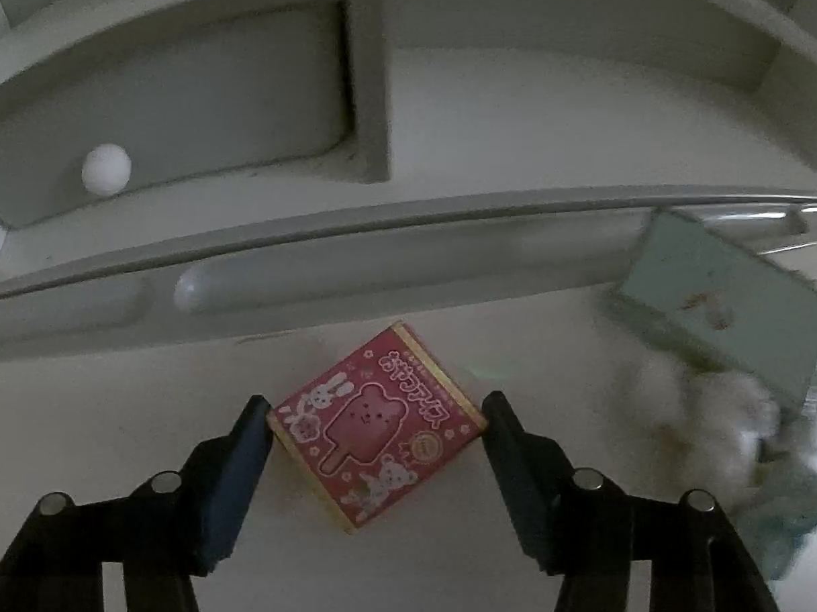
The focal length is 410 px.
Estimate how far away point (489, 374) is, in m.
0.152
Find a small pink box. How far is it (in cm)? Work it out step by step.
Location: (384, 417)
Endpoints: (309, 474), (444, 373)
Apparent span = √((444 − 309)² + (474 − 373)²) = 169 px
Real span ≈ 4.7 cm
Depth = focal length × real span / apparent span = 410 × 4.7 / 169 = 11.4 cm
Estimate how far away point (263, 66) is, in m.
0.154
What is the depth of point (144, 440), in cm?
14.4
